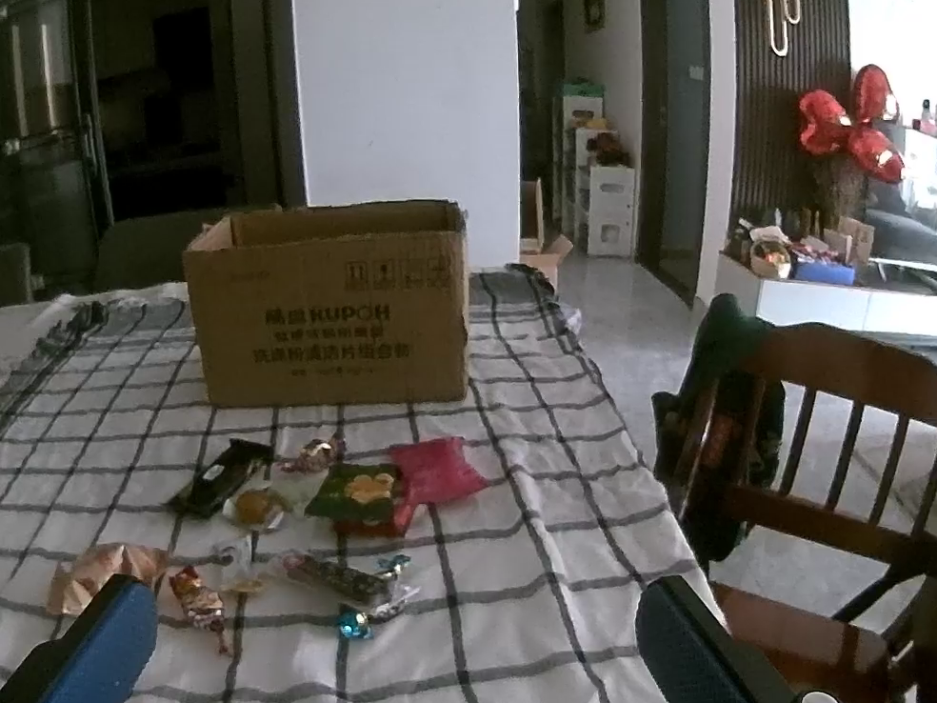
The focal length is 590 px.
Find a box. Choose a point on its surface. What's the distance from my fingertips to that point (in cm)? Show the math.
Where the fingertips would meet: pixel (402, 565), depth: about 12.9 cm
Box: pixel (311, 304), depth: about 46.3 cm
Ahead = object depth - fingertip depth = 46.3 - 12.9 = 33.4 cm
Right of the fingertips: about -7.0 cm
Down from the fingertips: about -11.6 cm
Straight-line distance = sqrt(ahead^2 + right^2 + down^2) = sqrt(33.4^2 + (-7.0)^2 + (-11.6)^2) = 36.0 cm
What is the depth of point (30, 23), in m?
1.357
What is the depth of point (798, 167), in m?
2.036
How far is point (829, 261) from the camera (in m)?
1.899
